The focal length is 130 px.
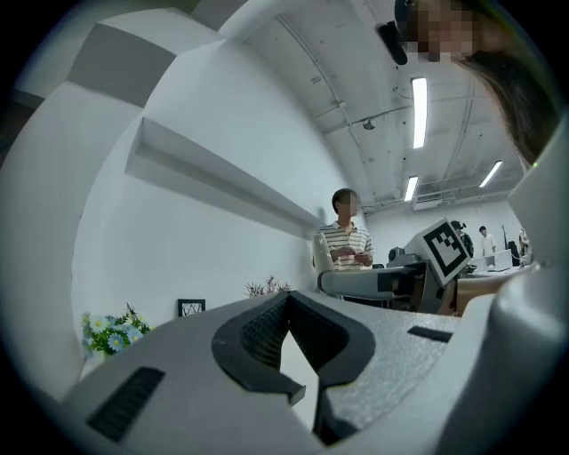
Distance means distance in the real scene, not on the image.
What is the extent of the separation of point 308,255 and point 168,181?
1.161 metres

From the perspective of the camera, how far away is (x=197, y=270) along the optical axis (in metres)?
0.497

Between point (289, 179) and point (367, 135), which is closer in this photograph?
point (289, 179)

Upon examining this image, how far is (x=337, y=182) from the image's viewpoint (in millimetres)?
2025

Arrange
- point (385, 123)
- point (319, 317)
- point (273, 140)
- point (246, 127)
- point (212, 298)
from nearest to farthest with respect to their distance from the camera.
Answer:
point (319, 317), point (212, 298), point (246, 127), point (273, 140), point (385, 123)

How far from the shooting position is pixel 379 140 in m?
2.125

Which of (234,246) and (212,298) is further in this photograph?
(234,246)

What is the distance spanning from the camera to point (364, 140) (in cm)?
219.6

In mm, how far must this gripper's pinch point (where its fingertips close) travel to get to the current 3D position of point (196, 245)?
563

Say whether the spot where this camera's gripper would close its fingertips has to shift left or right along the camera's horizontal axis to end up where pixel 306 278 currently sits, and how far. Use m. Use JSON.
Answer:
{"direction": "right", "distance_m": 0.176}

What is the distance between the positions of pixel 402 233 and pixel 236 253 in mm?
5680

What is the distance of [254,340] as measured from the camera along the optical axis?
0.063 meters

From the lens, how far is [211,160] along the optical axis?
50.2 centimetres

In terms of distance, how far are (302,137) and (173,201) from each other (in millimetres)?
1300

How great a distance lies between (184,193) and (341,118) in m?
2.346

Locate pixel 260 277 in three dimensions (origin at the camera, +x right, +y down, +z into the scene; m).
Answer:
(-0.146, 0.304, 0.760)

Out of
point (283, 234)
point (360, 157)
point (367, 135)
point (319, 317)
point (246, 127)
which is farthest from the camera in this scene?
point (360, 157)

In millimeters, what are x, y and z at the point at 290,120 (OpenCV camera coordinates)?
(44, -1019, 1089)

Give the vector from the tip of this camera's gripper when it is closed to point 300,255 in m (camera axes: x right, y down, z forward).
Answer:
(0.125, 0.198, 1.033)

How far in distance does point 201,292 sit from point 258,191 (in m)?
0.596

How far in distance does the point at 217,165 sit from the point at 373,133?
290.3cm

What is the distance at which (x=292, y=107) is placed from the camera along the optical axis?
122.0 cm

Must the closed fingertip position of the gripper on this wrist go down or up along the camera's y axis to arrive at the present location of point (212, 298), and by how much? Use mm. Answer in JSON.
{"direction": "down", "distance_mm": 268}

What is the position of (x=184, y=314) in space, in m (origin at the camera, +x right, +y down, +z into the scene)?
(-0.396, 0.344, 0.397)

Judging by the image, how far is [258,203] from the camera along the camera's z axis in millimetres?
846

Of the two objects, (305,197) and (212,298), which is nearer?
(212,298)

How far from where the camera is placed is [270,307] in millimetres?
81
